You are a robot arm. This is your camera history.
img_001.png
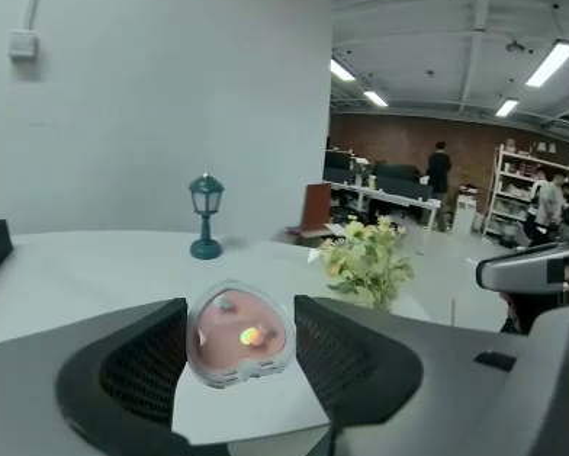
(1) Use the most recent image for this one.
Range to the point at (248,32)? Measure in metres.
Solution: 0.89 meters
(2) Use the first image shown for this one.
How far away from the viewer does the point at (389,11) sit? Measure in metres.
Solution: 1.63 meters
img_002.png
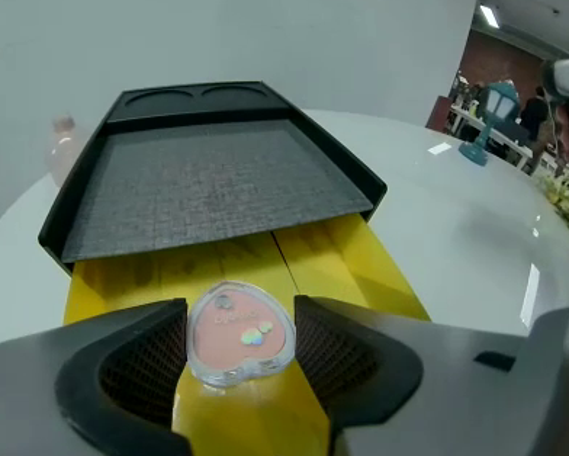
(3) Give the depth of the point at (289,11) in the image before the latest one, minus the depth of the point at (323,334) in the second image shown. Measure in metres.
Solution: 0.98 meters
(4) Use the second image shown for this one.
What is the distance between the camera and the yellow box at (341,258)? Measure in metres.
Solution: 0.19 meters
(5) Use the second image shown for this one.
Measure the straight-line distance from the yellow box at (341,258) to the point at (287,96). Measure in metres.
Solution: 0.62 meters
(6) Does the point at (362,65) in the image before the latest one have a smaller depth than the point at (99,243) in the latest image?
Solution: No
